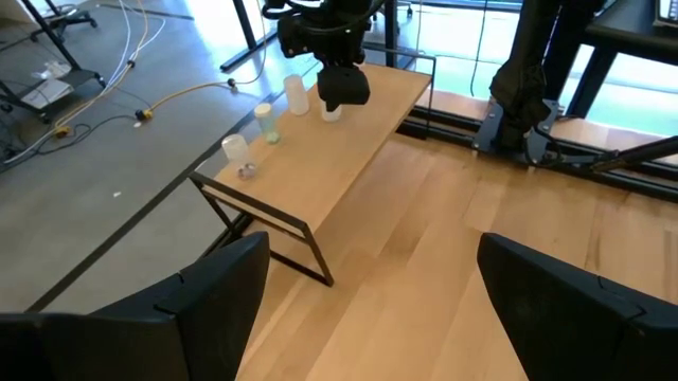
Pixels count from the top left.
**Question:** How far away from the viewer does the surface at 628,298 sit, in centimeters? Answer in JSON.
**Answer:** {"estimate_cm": 6.4}

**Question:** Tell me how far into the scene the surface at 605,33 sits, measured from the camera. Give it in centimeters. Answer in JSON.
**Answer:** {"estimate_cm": 88.6}

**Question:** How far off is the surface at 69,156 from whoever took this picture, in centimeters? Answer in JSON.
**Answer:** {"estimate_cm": 231.3}

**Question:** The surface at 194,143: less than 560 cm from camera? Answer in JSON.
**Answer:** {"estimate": true}

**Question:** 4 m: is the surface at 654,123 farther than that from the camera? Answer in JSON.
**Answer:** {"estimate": false}

